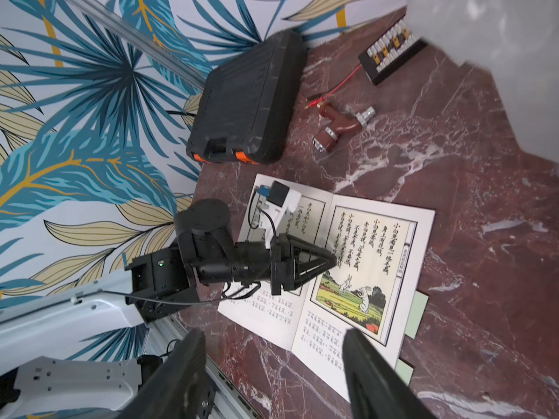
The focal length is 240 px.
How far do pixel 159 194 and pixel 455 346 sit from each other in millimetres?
802

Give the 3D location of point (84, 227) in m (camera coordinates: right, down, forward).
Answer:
(-0.541, 0.047, 0.637)

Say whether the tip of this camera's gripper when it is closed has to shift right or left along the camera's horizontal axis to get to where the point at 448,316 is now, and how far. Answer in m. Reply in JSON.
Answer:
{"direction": "right", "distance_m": 0.199}

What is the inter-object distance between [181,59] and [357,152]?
666 millimetres

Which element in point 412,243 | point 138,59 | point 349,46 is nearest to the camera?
point 412,243

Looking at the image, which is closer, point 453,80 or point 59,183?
point 453,80

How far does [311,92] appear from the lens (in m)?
0.517

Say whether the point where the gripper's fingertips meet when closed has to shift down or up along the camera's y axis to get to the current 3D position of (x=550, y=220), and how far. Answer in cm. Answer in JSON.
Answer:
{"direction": "up", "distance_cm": 3.9}

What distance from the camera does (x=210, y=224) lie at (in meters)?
0.286

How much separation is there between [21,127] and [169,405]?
77.9 centimetres

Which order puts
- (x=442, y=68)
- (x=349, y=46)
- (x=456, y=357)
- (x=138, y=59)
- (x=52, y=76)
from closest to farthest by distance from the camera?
(x=456, y=357) → (x=442, y=68) → (x=349, y=46) → (x=52, y=76) → (x=138, y=59)

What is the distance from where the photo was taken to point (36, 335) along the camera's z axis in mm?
258

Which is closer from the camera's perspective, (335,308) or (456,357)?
(456,357)

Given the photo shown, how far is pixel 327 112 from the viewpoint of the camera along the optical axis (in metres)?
0.448

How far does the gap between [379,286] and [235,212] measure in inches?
15.13

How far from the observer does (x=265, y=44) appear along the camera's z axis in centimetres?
54.6

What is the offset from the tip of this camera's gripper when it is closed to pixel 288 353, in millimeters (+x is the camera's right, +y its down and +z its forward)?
(17, 183, 315)

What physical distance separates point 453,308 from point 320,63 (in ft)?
1.591

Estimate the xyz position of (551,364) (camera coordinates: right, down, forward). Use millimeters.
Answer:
(250, 132, 225)

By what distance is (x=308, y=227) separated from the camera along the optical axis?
44.3cm

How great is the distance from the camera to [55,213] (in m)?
0.591

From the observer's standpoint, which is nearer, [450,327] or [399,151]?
[450,327]

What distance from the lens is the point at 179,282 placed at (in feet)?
1.027

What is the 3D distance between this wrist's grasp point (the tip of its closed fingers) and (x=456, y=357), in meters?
0.283

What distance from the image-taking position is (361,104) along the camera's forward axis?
16.68 inches

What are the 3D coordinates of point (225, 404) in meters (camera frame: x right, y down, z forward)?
(-0.110, 0.367, 0.479)

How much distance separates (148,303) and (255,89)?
448mm
